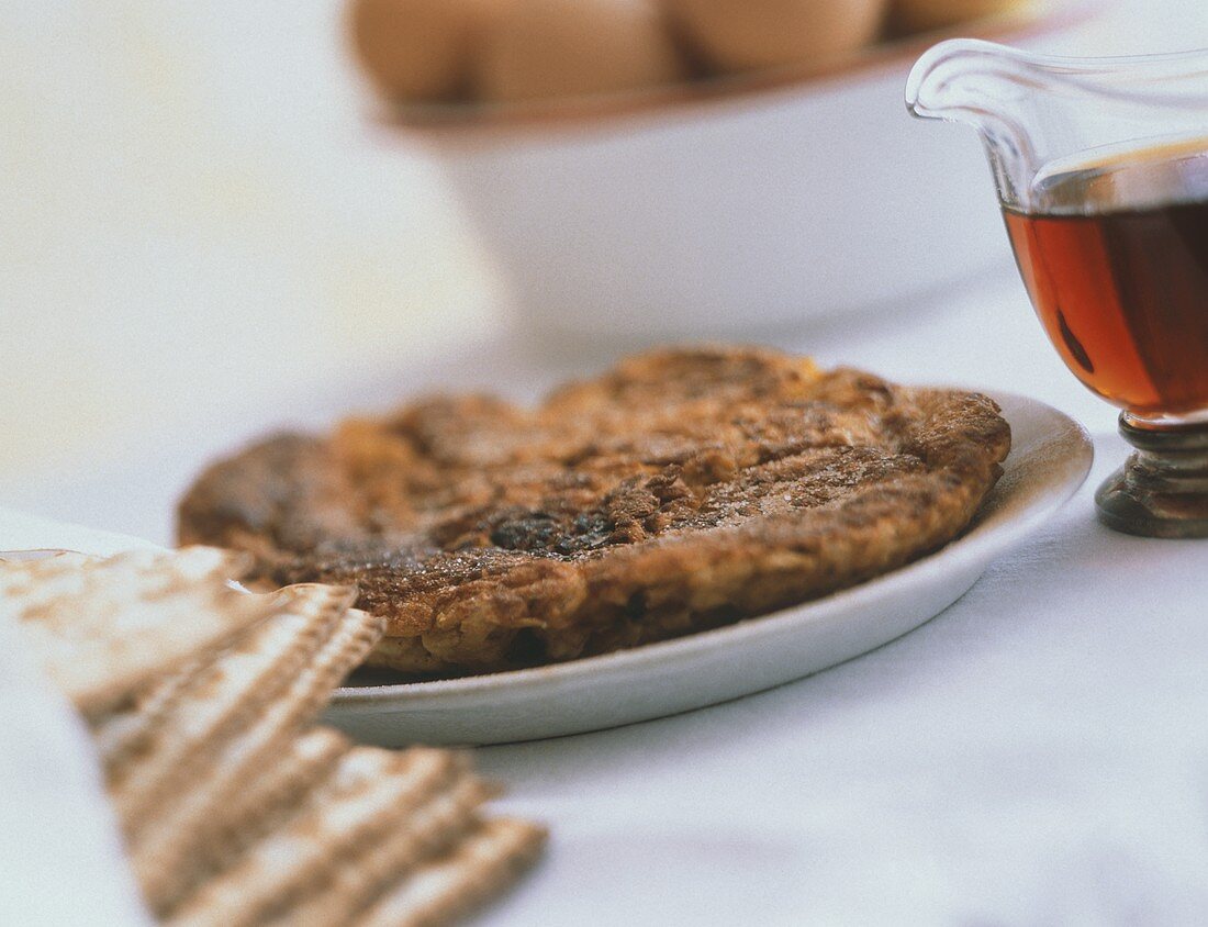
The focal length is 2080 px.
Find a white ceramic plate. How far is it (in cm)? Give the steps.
Pixel: (745, 641)
Endpoints: (364, 738), (1088, 467)
Size in the image = sqrt((1088 - 364)^2 + (738 - 467)^2) = 773 px
Actual size ≈ 18.5 cm
Depth = focal length * actual size / size in the image = 2080 * 18.5 / 773 = 49.8 cm
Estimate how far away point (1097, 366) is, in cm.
54.4
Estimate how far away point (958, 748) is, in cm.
46.2
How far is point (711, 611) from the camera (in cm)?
50.1
